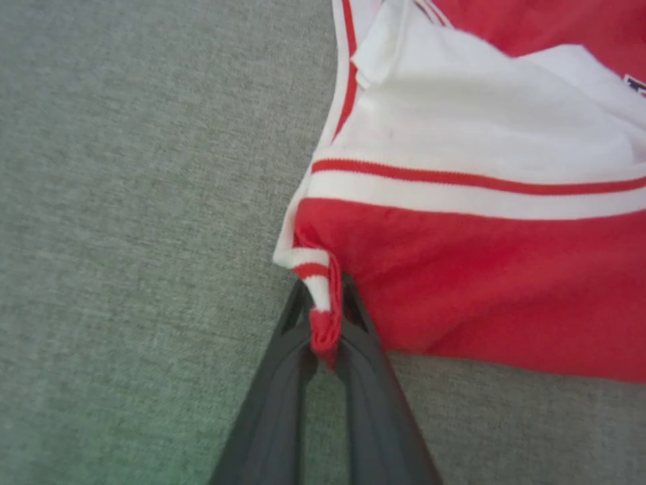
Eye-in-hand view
[INFO] Distance (the point at (316,106), the point at (330,213)) (centimeters): 4.9
[INFO] dist the point at (62,102) to the point at (361,411) (centimeters): 13.3
[INFO] estimated depth of the point at (301,379) (centimeters): 6.8
